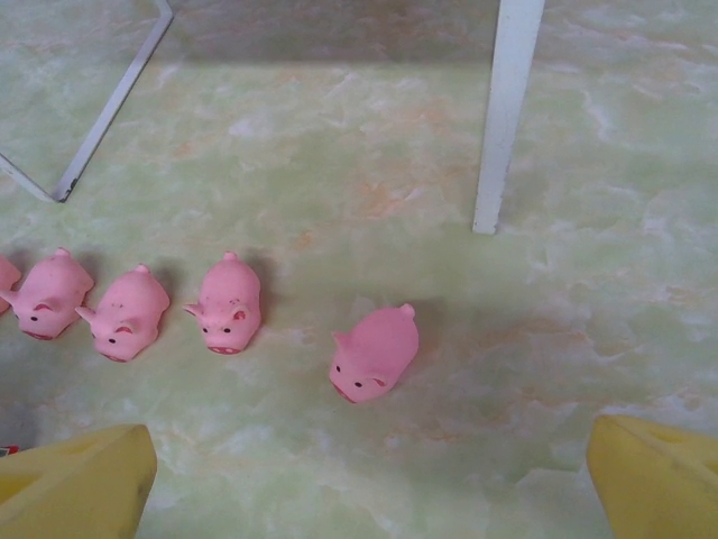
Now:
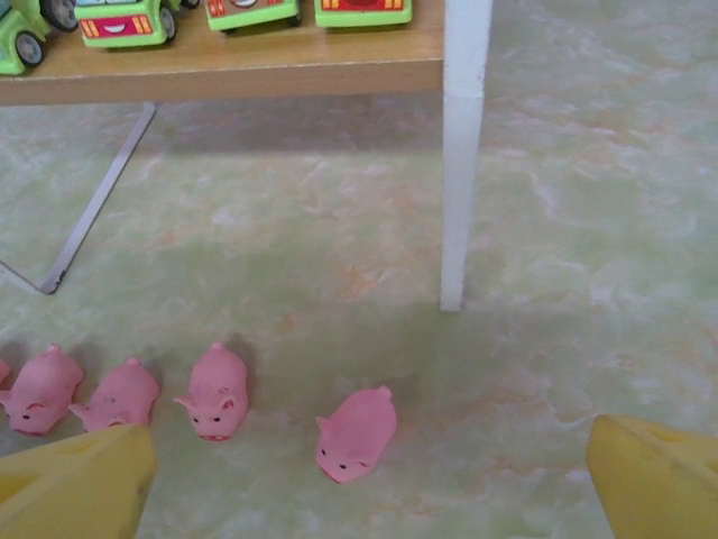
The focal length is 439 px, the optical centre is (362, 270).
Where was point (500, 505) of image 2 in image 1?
[526, 436]
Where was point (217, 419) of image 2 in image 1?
[227, 330]
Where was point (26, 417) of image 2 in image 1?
[34, 318]
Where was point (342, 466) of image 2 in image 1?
[358, 384]
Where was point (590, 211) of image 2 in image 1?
[649, 134]
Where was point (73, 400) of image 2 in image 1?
[82, 305]
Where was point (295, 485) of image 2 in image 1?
[307, 403]
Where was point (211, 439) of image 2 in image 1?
[221, 352]
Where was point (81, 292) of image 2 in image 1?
[92, 201]
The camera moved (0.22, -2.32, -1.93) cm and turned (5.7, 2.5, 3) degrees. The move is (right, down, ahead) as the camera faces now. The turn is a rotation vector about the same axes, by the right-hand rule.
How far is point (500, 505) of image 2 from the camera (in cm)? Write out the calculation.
In image 1: (526, 436)
Lens distortion: small
With the camera's turn undone = (526, 436) rotated by (-5.7, -2.5, -3) degrees = (521, 476)
Parallax in y = 476 - 505 = -29 px
Pixels from centre = 476 - 270 = 206 px
Depth = (focal length * move down - pixels from centre * move ahead) / parallax = (439 * (-2.32) - 206 * (-1.93)) / (-29) = (-1018.48 - (-397.58)) / (-29) = -620.9 / (-29) = 21.4 cm
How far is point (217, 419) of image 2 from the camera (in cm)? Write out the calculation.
In image 1: (227, 330)
Lens distortion: small
With the camera's turn undone = (227, 330) rotated by (-5.7, -2.5, -3) degrees = (207, 384)
Parallax in y = 384 - 419 = -35 px
Pixels from centre = 384 - 270 = 114 px
Depth = (focal length * move down - pixels from centre * move ahead) / parallax = (439 * (-2.32) - 114 * (-1.93)) / (-35) = (-1018.48 - (-220.02)) / (-35) = -798.46 / (-35) = 22.8 cm
